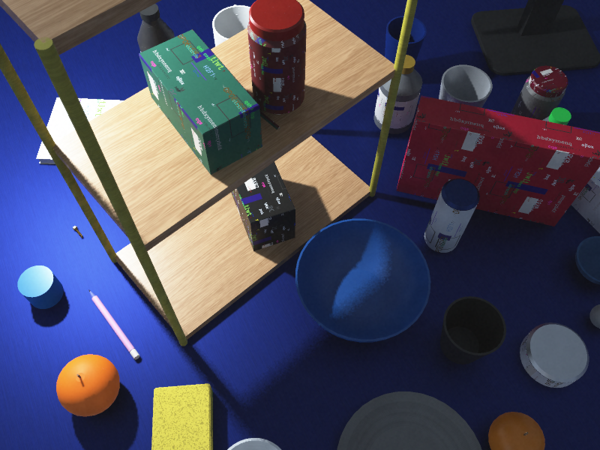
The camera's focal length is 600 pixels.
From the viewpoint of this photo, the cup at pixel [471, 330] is 859 mm away.
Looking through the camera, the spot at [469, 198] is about 821 mm away.
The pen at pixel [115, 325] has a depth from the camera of 853 mm.
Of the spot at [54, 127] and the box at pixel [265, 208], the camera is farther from the spot at [54, 127].
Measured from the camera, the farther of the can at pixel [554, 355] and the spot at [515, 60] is the spot at [515, 60].
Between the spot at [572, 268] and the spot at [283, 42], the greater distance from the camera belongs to the spot at [572, 268].
